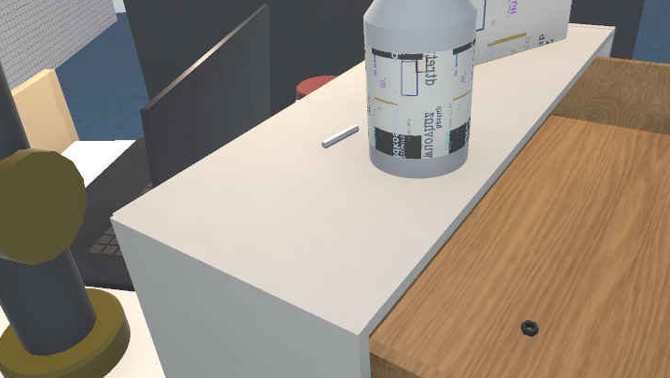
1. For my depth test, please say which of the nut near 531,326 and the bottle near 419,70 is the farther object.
The nut.
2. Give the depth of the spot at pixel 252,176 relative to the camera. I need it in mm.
386 millimeters.
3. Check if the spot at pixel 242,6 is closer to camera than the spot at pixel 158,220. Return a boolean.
False
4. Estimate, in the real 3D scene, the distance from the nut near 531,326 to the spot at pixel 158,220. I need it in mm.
260 millimeters.
